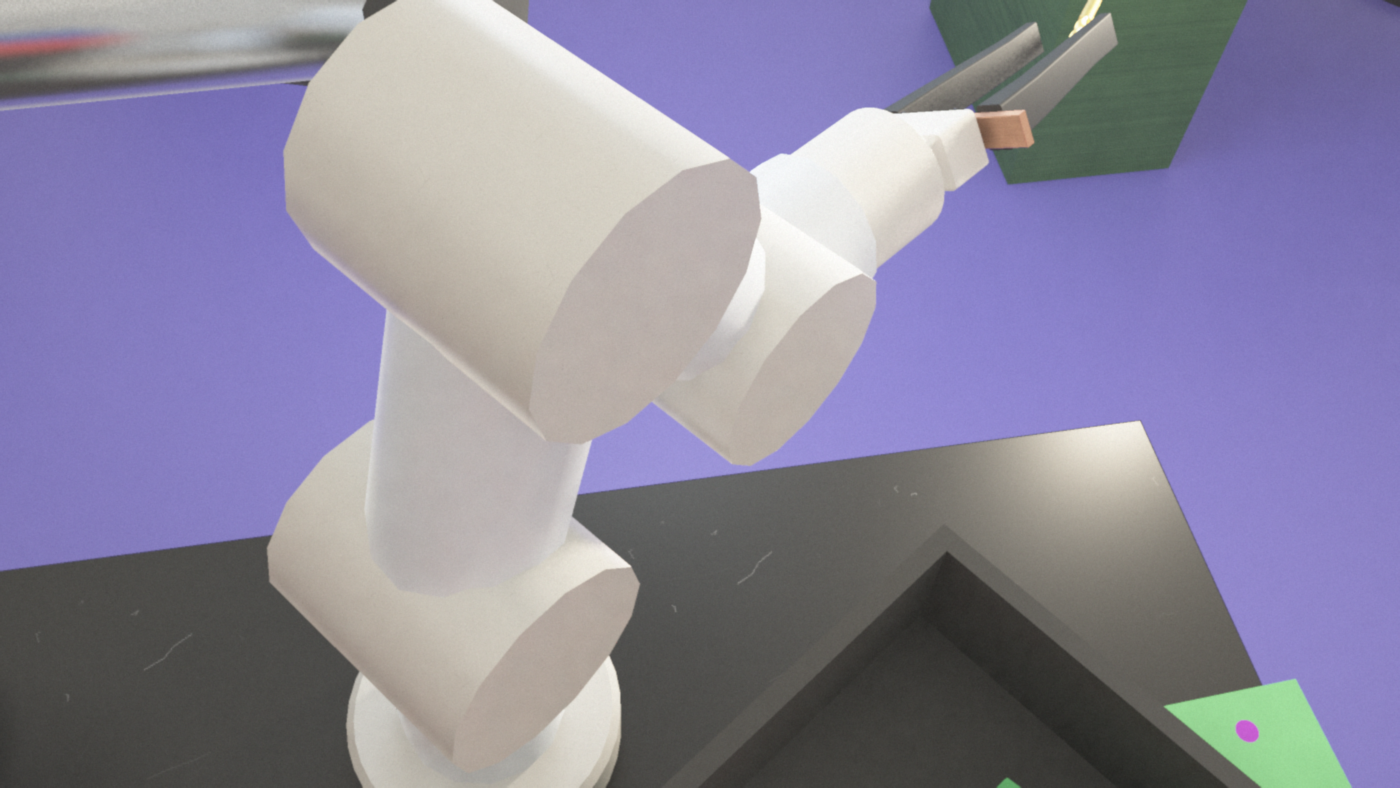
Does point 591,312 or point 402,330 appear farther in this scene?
point 402,330

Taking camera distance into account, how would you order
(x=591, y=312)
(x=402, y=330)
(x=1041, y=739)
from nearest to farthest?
(x=591, y=312), (x=402, y=330), (x=1041, y=739)

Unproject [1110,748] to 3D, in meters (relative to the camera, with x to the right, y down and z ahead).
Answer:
(0.200, 0.173, 0.629)

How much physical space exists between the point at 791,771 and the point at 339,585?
268 millimetres

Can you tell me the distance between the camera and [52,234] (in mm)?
1659

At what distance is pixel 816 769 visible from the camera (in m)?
0.644

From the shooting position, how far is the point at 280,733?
2.119 feet

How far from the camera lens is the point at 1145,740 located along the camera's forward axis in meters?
0.602

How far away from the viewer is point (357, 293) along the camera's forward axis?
162.5cm

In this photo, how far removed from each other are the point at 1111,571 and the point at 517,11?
1.439 ft

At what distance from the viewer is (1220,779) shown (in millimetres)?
576

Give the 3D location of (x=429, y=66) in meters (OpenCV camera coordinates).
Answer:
(-0.077, -0.093, 0.367)

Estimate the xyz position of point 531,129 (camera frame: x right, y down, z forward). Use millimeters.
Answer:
(-46, -73, 354)

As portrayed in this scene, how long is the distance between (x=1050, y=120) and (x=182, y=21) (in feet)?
4.615

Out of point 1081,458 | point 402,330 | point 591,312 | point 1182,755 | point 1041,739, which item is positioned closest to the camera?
point 591,312

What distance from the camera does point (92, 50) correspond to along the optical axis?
46.0cm

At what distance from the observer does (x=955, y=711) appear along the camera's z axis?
2.182 ft

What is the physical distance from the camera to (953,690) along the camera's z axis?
672 millimetres

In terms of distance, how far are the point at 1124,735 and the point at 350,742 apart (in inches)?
14.48

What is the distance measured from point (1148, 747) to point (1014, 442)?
0.711ft

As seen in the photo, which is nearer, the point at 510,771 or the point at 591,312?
the point at 591,312

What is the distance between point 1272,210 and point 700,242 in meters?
1.629

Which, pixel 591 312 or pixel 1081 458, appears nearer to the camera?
pixel 591 312
